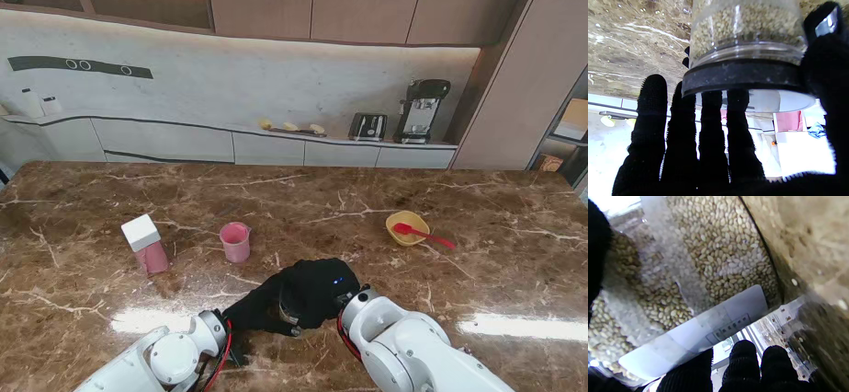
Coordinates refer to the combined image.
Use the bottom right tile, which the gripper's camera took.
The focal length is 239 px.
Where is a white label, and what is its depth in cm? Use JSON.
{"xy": [696, 333], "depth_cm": 9.0}
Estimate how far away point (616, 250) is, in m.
0.083
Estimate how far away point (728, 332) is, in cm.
9.5
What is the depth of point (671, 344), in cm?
8.9
